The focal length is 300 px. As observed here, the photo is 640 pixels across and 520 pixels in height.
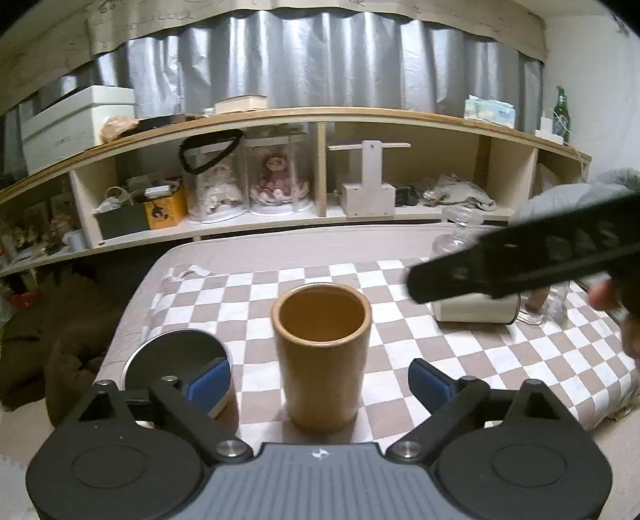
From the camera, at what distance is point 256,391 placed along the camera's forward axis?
292 mm

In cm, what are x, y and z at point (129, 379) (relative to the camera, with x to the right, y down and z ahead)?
(-13.8, 6.4, 17.9)

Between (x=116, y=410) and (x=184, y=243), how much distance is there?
79.8 cm

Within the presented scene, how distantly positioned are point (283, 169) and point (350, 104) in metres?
0.39

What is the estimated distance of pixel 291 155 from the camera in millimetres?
728

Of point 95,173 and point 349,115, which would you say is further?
point 95,173

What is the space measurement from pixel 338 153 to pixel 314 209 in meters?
0.24

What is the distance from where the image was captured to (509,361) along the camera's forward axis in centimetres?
30.4

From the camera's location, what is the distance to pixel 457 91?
34.01 inches

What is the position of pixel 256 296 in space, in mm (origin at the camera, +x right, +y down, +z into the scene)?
(-91, 6, 424)

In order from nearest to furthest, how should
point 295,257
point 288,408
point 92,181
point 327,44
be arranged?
point 288,408 → point 295,257 → point 92,181 → point 327,44

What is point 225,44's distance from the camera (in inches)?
27.20

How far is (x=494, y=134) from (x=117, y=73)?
1273mm

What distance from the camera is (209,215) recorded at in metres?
0.78

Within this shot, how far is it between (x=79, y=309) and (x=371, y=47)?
1.19 meters

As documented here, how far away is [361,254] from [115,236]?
731mm

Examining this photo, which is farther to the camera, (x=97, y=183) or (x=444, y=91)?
(x=444, y=91)

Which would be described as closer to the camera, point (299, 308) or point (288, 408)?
point (299, 308)

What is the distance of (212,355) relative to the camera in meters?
0.21

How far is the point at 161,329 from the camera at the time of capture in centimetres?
36.1

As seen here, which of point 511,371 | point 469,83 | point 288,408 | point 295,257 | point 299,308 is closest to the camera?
point 299,308

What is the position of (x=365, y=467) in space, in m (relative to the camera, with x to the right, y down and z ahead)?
(0.010, 0.037, 0.055)

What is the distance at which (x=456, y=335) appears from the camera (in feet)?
1.14
